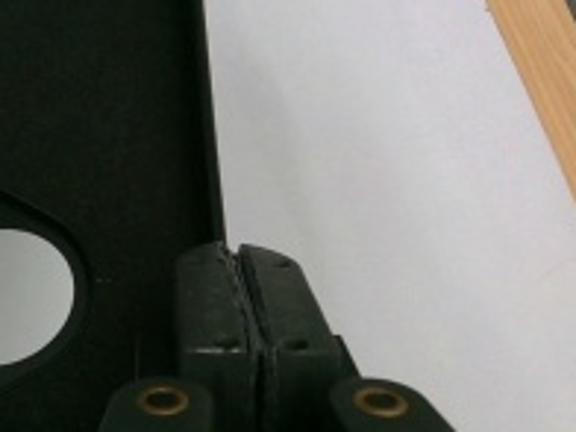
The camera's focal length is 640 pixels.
So which is further, the surface at x=509, y=304 or the surface at x=124, y=221?
Answer: the surface at x=509, y=304
Find the distance between the surface at x=248, y=7 and the camera. No need to be exact. Write numbers in words.
Answer: three hundred eleven millimetres
I want to know how far the surface at x=345, y=48 is from the camera. No need to be exact. Write numbers in words.
Answer: three hundred thirty-three millimetres
